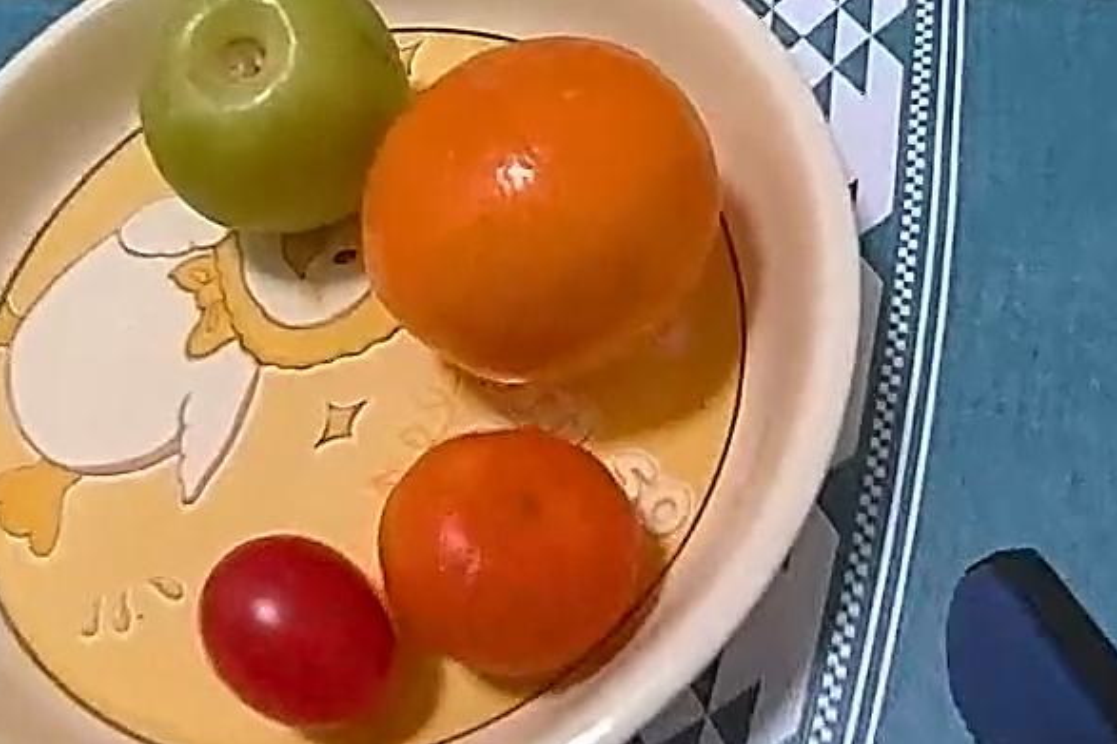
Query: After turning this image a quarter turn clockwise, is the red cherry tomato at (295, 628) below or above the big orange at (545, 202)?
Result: above
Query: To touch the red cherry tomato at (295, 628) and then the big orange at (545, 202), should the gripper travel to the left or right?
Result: right
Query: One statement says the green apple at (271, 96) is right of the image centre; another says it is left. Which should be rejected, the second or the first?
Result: the first
